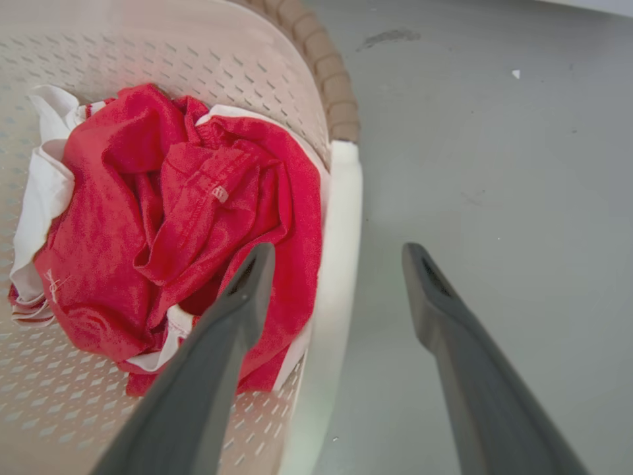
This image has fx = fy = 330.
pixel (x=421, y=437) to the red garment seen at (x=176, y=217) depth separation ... 42 mm
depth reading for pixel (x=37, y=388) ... 221 mm
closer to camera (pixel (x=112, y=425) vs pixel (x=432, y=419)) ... Pixel (x=112, y=425)
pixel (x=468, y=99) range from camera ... 242 mm
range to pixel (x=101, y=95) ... 243 mm
